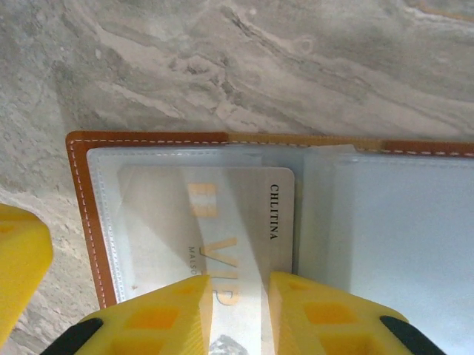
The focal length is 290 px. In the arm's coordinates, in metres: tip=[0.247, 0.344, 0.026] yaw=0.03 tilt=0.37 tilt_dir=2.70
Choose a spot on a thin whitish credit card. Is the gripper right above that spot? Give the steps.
Thin whitish credit card: pixel (219, 222)
Going straight down, the gripper lands at: (242, 284)
Gap right in the picture ≈ -0.006 m
Gap up in the picture ≈ 0.022 m
Picture right, in the arm's axes = (cos(yaw), sin(yaw)) = (cos(0.03), sin(0.03)) = (1.000, 0.030)
Picture up, in the arm's axes = (-sin(yaw), cos(yaw)) = (-0.030, 1.000)
Move = gap right * picture right + gap up * picture up = -0.006 * (1.000, 0.030) + 0.022 * (-0.030, 1.000) = (-0.007, 0.022) m
Target = tip + move = (0.247, 0.344) + (-0.007, 0.022) = (0.240, 0.366) m
Distance to move = sqrt((-0.007)^2 + 0.022^2) = 0.023 m
Lined up (within 0.02 m)? 0.023 >= 0.02, so no
